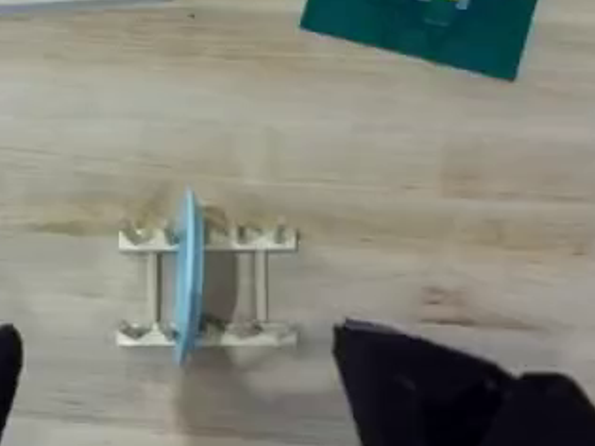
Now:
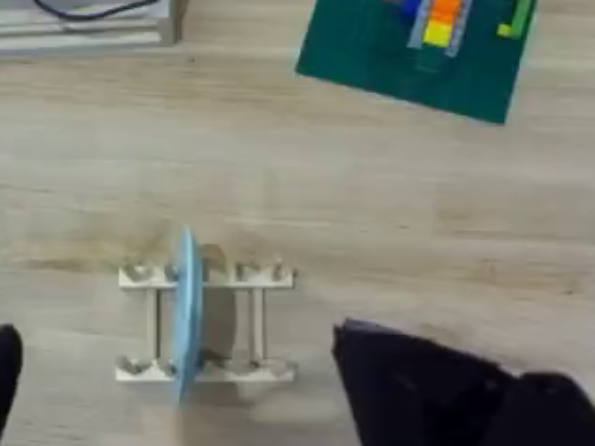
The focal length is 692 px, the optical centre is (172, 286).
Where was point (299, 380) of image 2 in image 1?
[301, 344]
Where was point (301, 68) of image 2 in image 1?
[305, 23]
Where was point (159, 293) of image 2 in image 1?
[160, 256]
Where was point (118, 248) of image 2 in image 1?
[118, 210]
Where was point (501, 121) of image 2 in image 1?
[511, 78]
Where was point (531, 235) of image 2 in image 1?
[540, 195]
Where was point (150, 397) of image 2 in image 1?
[151, 361]
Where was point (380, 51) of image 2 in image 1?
[387, 5]
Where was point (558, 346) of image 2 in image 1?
[566, 309]
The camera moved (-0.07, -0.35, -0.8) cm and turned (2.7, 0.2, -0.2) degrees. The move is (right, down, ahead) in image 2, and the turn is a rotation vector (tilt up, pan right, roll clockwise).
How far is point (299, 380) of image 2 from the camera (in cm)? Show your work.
In image 1: (301, 344)
Lens distortion: small
Without the rotation = (301, 344) rotated by (-2.7, -0.2, 0.2) degrees = (299, 377)
Parallax in y = 377 - 380 = -3 px, too small to triangulate
Depth ≈ 49.5 cm
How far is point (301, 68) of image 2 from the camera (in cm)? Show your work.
In image 1: (305, 23)
Lens distortion: small
Without the rotation = (305, 23) rotated by (-2.7, -0.2, 0.2) degrees = (301, 60)
Parallax in y = 60 - 68 = -8 px, too small to triangulate
Depth ≈ 53.8 cm
